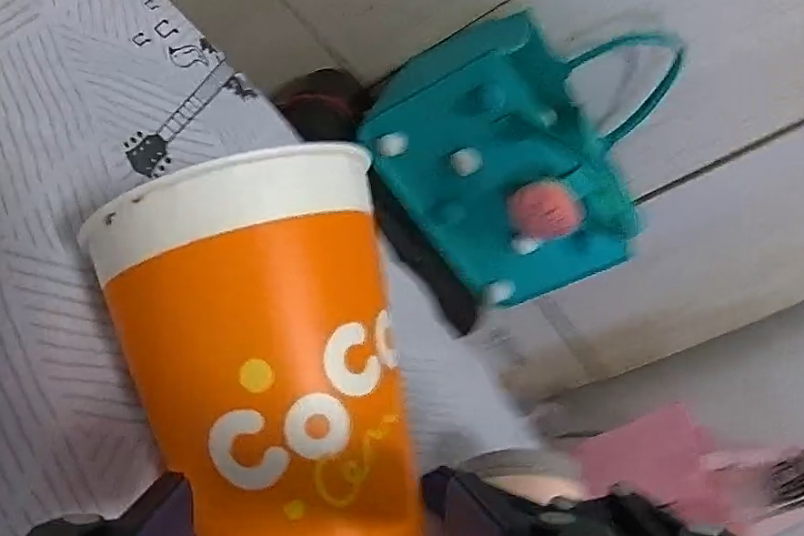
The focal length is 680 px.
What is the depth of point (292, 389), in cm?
15.9
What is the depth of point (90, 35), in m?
0.231
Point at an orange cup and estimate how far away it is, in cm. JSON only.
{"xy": [238, 269], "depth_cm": 15.5}
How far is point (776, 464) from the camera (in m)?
0.786
